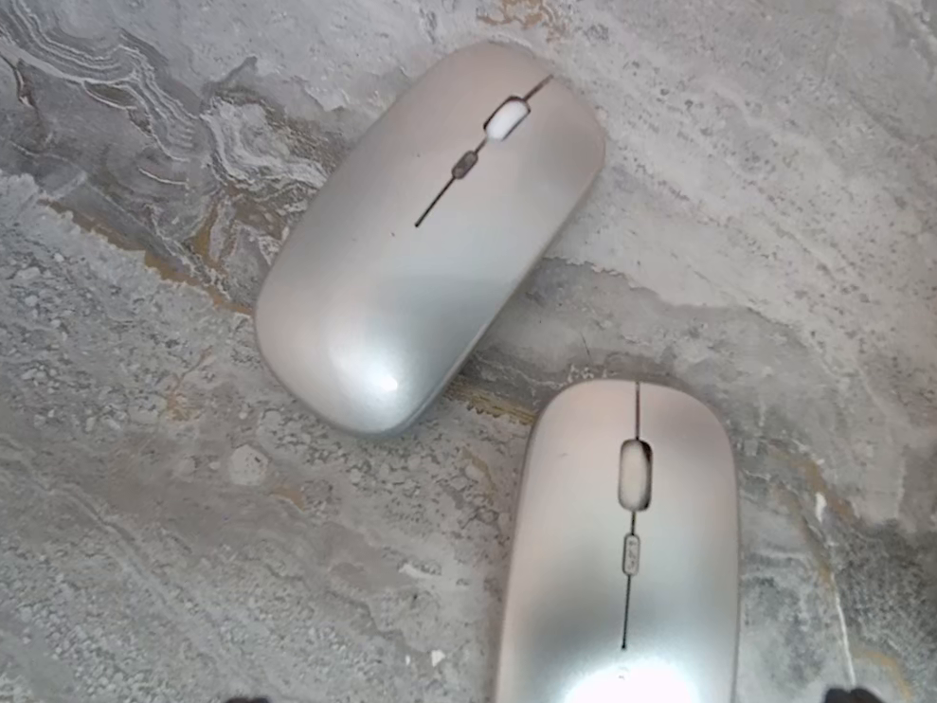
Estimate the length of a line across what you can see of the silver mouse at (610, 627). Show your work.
Actual span ≈ 5.5 cm
Edge pixels: (503, 614), (736, 643)
Span in pixels = √((736 − 503)² + (643 − 614)²) = 235 px
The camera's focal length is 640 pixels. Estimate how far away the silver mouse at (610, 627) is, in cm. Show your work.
Distance from the camera = focal length × actual span ÷ span in pixels = 640 × 5.5 ÷ 235 = 15.0 cm
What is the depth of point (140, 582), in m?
0.165
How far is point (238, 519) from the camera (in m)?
0.169
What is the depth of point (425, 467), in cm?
17.4
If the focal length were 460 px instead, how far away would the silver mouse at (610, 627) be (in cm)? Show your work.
Distance from the camera = focal length × actual span ÷ span in pixels = 460 × 5.5 ÷ 235 = 10.8 cm
